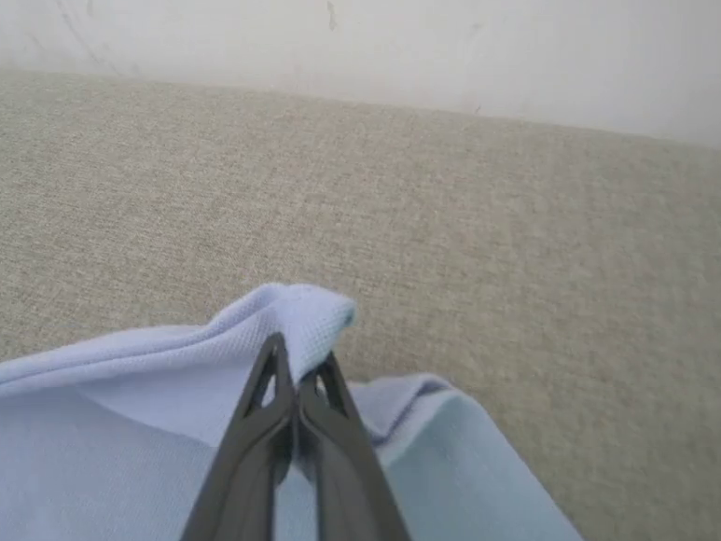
<question>What's the depth of the pale wall near (x=299, y=10) in this frame? Give it in m. Digits only.</question>
<answer>0.357</answer>
<question>How far do you reckon the pale wall near (x=299, y=10) is from pixel (x=628, y=270)? Give it in m. Digits only.</question>
<answer>0.300</answer>
<question>Please tell me the depth of pixel (x=351, y=23) as seen from the camera. Give it in m. Digits only.</question>
<answer>0.357</answer>
<question>Tell me the distance from the viewpoint to pixel (x=545, y=360). Give it in m. Digits only.</question>
<answer>0.164</answer>
<question>Depth of pixel (x=628, y=270) from the viewer? Give it in m. Digits only.</question>
<answer>0.194</answer>
<question>Estimate the distance between the camera and pixel (x=127, y=309). Give it in m. Digits only.</question>
<answer>0.169</answer>
